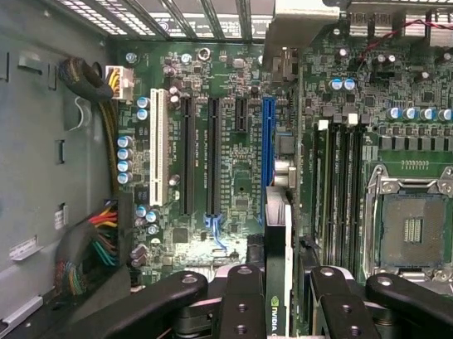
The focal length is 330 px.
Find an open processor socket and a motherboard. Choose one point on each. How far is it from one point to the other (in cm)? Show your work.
Open processor socket: at (413, 226), depth ~ 25.6 cm
Motherboard: at (215, 74), depth ~ 25.0 cm
Difference across the image ~ 19.6 cm
Depth difference = 25.6 - 25.0 = 0.6 cm
Total distance = sqrt(difference across the image**2 + depth difference**2) = sqrt(19.6**2 + 0.6**2) = 19.6 cm
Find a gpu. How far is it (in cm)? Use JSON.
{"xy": [277, 249], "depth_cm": 13.0}
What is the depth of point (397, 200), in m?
0.26
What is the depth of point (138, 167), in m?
0.25
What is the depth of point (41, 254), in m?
0.18
